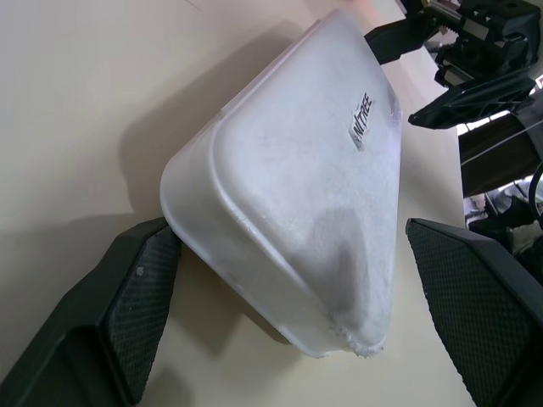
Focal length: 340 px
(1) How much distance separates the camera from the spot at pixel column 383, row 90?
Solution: 18.1 cm
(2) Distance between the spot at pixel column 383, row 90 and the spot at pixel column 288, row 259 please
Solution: 13.8 cm
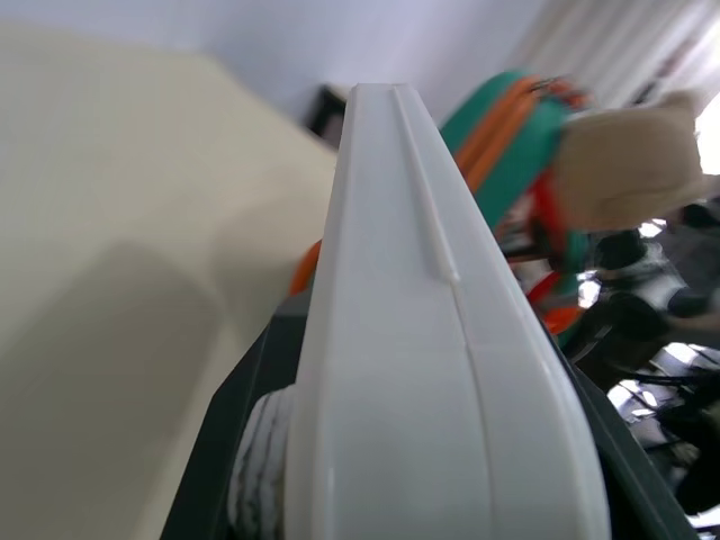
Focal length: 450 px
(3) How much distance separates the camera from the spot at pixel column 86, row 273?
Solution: 22.5 cm
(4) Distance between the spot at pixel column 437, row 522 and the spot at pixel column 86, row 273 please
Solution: 23.0 cm
